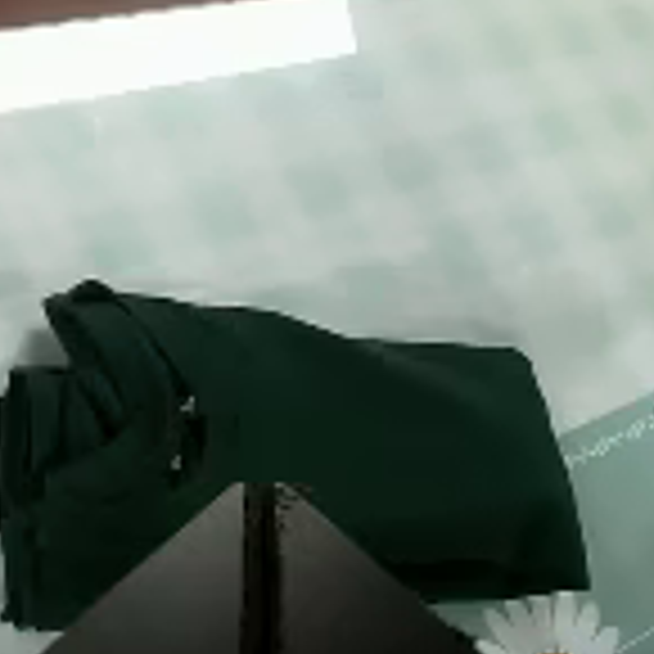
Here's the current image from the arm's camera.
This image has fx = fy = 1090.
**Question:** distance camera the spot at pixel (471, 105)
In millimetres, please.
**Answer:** 823 millimetres

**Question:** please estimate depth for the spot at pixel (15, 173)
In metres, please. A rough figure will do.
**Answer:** 0.63 metres

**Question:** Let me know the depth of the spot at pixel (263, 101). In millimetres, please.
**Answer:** 738 millimetres

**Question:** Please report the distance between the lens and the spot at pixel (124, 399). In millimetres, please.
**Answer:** 532 millimetres

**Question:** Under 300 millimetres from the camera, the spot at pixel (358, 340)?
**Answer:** No

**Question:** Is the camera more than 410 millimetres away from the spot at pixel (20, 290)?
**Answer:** Yes

